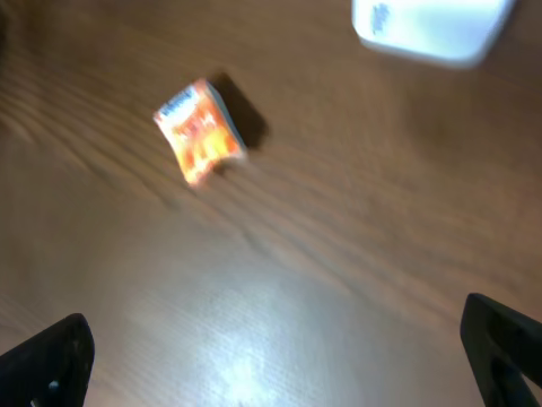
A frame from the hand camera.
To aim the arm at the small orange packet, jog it six centimetres left and one centimetre up.
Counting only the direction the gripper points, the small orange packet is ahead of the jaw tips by twenty-one centimetres.
